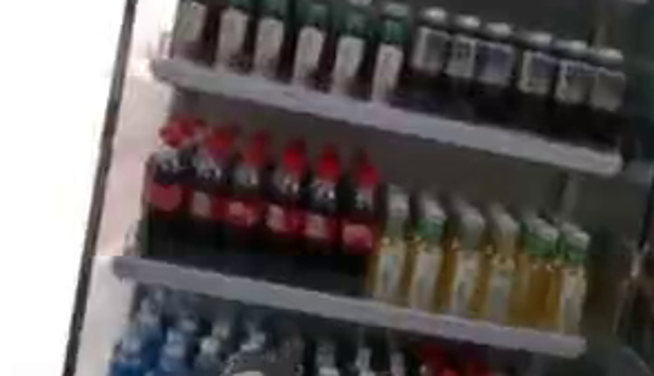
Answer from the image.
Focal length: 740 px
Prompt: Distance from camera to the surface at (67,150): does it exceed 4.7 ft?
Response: yep

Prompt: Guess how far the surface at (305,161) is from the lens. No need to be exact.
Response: approximately 5 ft

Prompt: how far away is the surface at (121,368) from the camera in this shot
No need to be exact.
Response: approximately 5 ft

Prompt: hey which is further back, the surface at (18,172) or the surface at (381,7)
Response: the surface at (18,172)

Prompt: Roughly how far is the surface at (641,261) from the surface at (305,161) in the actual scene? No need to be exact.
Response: approximately 2 ft

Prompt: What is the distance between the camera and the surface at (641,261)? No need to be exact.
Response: approximately 4 ft

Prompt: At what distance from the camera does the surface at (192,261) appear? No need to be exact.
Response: approximately 4 ft

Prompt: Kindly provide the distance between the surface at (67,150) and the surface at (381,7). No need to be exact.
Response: approximately 3 ft

